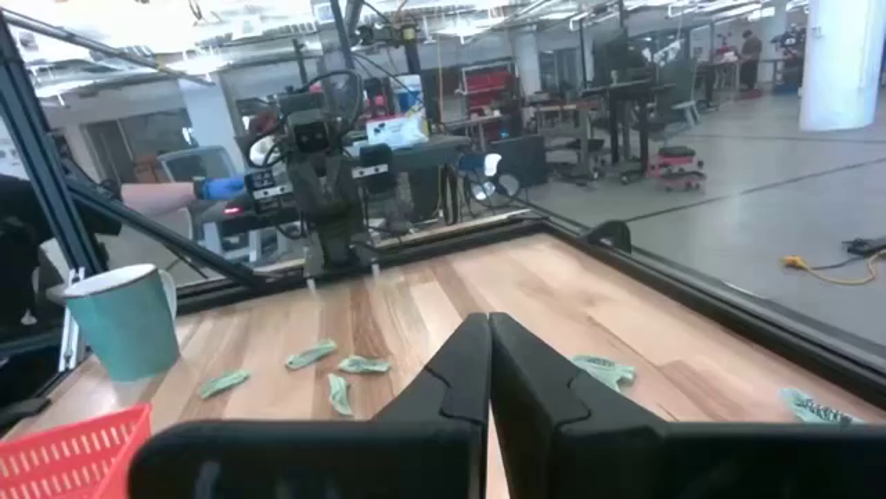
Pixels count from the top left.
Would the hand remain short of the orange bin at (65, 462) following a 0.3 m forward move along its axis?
No.
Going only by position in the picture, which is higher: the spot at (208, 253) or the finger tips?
The spot at (208, 253).
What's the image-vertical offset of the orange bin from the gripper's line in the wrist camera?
Down by 0.224 m.
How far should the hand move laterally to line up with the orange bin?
Left by 0.311 m.
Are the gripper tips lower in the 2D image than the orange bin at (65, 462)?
No.
